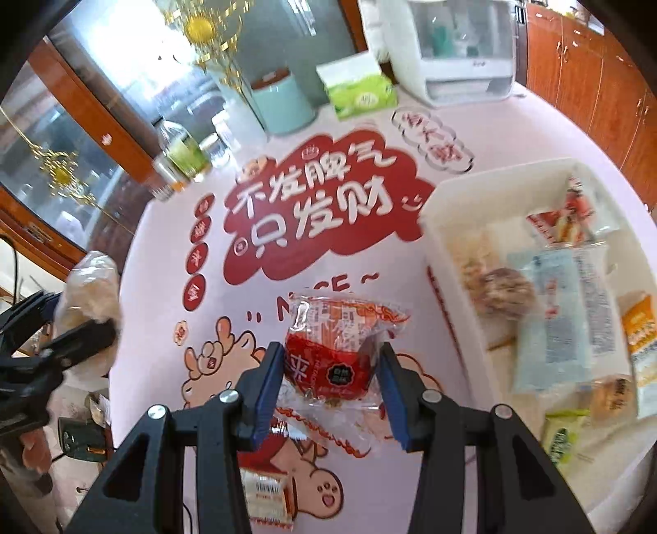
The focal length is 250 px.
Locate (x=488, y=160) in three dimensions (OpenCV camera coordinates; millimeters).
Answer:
(239, -184, 291)

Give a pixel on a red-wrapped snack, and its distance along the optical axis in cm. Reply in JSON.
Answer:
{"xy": [336, 345], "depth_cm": 10.1}

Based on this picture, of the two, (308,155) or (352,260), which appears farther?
(308,155)

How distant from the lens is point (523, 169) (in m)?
0.177

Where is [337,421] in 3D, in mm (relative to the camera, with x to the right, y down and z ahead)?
(8, 137, 221)

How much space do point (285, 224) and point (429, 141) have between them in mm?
269

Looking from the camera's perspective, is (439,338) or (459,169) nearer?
(439,338)

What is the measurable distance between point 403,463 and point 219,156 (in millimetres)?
656

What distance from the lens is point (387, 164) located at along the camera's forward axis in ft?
1.120

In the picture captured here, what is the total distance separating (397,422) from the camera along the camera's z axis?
0.074 metres

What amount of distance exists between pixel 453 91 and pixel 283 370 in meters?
0.542

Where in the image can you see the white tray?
(443,230)

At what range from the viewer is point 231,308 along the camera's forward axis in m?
0.318

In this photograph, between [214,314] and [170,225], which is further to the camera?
[170,225]

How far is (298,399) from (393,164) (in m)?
0.344

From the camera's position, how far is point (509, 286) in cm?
16.8

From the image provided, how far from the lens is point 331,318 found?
0.108 metres

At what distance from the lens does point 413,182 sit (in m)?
0.312

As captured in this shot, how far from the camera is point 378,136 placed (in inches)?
14.87
